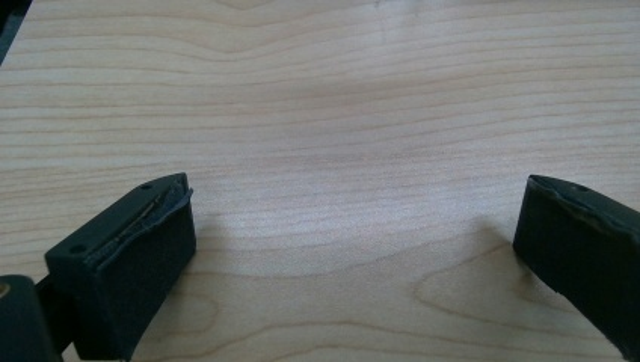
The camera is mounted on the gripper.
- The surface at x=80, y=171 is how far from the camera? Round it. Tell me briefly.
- Estimated at 11 cm.
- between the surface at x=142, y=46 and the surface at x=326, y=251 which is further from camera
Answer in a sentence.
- The surface at x=142, y=46 is further away.
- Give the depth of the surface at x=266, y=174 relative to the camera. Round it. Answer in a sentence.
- It's about 11 cm away.
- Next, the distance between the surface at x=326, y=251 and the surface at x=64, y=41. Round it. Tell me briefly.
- Around 14 cm, point to point.
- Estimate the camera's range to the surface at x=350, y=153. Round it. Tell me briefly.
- Roughly 11 cm from the viewpoint.
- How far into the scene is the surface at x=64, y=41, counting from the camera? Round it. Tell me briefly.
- Approximately 14 cm.
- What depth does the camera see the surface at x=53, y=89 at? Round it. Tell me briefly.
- Around 13 cm.
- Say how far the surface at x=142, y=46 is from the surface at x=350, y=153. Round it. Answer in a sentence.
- They're about 10 cm apart.
